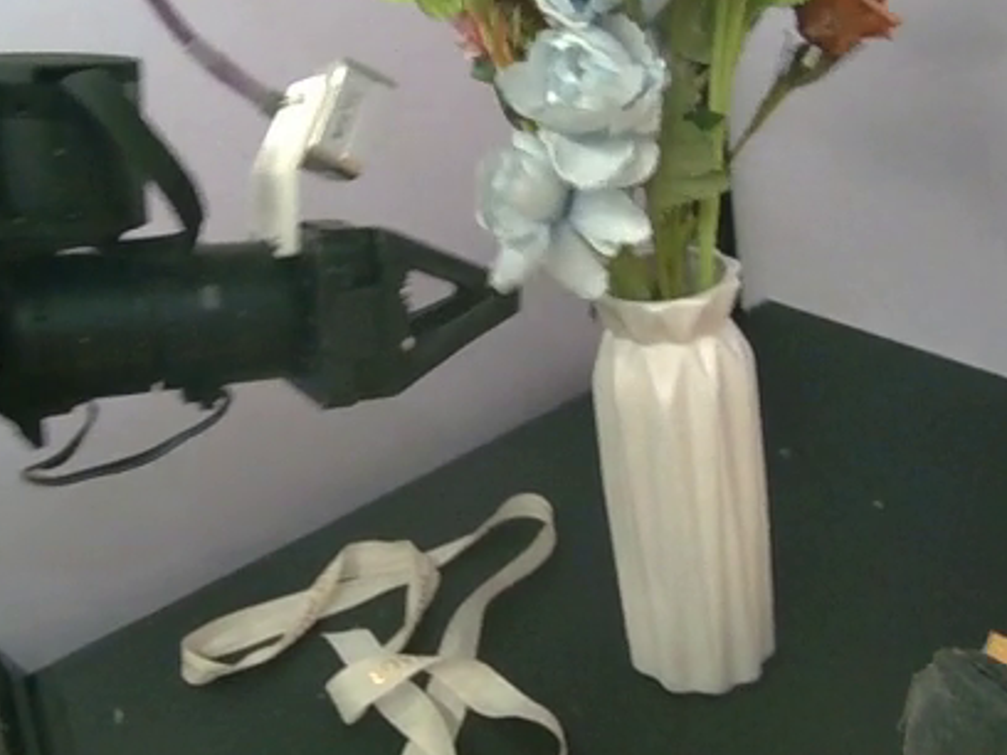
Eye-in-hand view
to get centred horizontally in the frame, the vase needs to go left.
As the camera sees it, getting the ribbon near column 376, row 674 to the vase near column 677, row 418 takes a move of 14.7 centimeters to the right, 15.8 centimeters up and 11.9 centimeters back.
